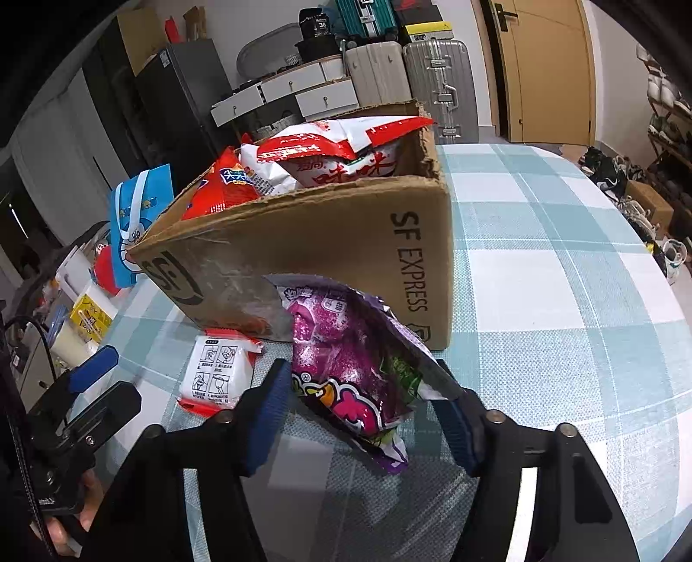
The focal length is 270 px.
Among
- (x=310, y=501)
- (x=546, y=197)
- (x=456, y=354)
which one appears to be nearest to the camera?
(x=310, y=501)

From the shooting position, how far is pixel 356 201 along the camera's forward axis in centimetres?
7.3

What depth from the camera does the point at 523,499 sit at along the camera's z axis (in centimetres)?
7.2

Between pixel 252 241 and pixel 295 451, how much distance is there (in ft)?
0.333

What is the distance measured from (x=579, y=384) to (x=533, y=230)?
12.8cm

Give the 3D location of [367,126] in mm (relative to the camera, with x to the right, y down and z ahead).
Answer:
(4, -79, 102)

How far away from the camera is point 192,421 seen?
13.9 cm

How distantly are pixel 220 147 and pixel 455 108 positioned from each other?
147.7 cm

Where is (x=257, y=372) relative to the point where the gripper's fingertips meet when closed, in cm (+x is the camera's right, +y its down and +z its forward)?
(-6.5, 0.9, 2.5)

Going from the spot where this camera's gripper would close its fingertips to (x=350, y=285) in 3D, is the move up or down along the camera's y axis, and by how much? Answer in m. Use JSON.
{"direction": "up", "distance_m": 0.042}

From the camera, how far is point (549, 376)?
0.104m

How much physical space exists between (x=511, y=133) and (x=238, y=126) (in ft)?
5.965

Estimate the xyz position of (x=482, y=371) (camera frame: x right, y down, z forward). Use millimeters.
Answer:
(61, 36, 118)

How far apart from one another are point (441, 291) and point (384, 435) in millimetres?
60

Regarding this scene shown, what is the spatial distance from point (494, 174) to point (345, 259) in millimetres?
246

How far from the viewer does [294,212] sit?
8.1 centimetres

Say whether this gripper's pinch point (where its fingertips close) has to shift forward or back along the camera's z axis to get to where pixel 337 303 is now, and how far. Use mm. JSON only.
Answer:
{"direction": "back", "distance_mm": 31}

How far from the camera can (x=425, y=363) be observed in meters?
0.079

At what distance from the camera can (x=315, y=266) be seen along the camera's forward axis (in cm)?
10.0

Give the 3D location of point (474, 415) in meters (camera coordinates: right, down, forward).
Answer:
(0.038, 0.038, 0.075)

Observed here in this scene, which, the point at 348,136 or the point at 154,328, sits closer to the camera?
the point at 348,136

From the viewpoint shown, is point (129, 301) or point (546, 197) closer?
point (546, 197)

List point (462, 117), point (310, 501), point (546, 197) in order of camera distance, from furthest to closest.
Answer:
1. point (462, 117)
2. point (546, 197)
3. point (310, 501)

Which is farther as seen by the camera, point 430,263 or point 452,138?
point 452,138

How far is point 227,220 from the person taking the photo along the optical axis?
89 mm

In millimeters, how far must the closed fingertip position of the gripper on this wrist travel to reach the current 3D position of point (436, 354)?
41

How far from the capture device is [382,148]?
0.331 feet
